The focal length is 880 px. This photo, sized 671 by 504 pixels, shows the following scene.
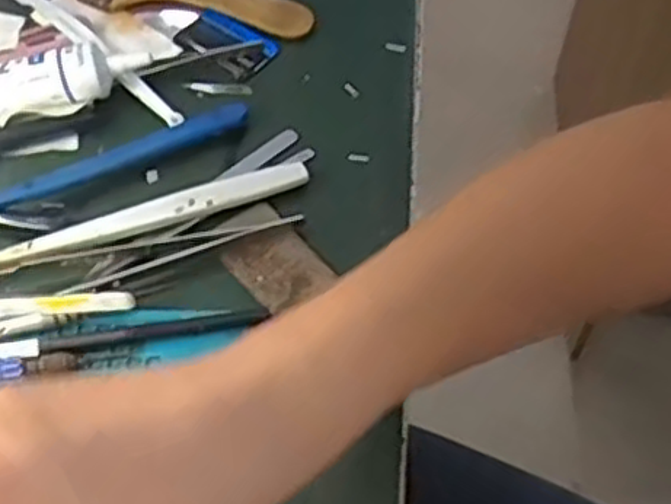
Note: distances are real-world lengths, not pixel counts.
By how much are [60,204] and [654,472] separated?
851 millimetres

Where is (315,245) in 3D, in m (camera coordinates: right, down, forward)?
(-0.009, -0.003, 0.413)

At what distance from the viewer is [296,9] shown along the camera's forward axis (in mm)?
494

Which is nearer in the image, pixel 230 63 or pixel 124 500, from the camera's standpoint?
pixel 124 500

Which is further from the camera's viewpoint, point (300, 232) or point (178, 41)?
point (178, 41)

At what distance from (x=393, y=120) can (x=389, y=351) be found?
0.758 feet

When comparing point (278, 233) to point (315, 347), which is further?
point (278, 233)

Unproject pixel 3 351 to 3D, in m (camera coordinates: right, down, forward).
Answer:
(-0.138, 0.042, 0.373)

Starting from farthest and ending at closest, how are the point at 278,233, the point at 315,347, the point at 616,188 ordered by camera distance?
the point at 278,233, the point at 616,188, the point at 315,347

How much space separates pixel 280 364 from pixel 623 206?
0.459 feet

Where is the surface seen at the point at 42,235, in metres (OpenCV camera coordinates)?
(-0.135, -0.008, 0.413)

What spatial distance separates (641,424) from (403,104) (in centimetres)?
67.8

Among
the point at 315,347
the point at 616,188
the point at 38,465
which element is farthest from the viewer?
the point at 616,188

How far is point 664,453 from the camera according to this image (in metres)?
1.019

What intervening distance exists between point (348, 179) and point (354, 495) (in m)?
0.164

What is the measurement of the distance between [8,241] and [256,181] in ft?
0.393

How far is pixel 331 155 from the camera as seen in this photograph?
446 millimetres

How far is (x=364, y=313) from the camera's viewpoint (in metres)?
0.252

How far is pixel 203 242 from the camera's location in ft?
1.329

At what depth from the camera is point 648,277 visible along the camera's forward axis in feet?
1.067

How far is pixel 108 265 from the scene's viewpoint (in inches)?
15.65

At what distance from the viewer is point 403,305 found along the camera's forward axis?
257 millimetres

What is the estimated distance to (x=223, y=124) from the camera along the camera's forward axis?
45.1 centimetres
